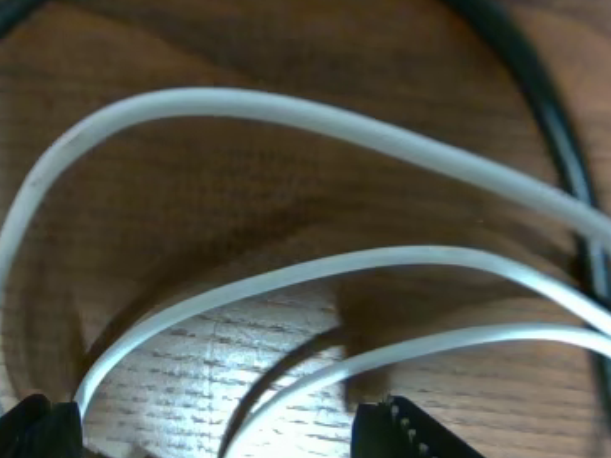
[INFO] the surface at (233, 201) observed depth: 0.091 m
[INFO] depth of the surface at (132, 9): 0.081 m
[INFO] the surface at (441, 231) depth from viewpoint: 0.098 m
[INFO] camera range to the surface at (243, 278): 0.096 m
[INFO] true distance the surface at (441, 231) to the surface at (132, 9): 0.062 m
